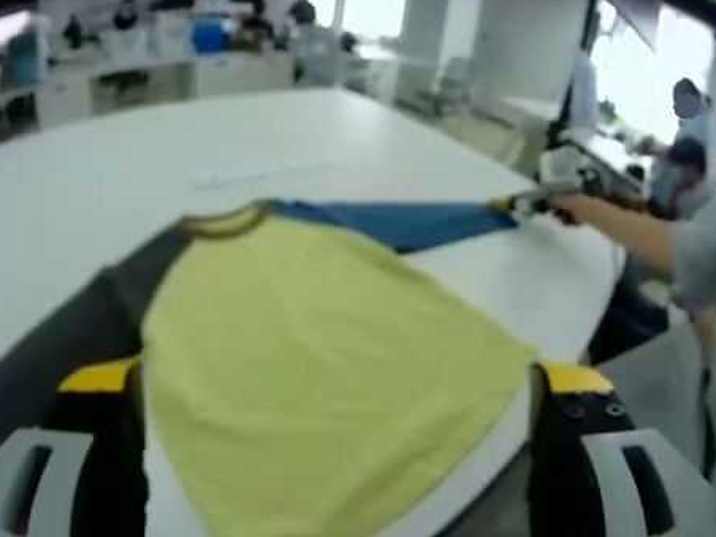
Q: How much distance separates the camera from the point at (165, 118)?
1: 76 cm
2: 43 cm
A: 1
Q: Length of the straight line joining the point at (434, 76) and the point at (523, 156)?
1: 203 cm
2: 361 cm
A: 1
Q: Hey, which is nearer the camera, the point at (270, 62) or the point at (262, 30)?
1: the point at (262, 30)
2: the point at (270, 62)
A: 2
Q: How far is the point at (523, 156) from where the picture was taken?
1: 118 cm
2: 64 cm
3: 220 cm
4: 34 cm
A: 3
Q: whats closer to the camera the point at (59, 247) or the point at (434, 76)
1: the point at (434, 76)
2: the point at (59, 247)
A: 2
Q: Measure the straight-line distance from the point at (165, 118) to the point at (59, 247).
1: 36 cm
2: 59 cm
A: 2
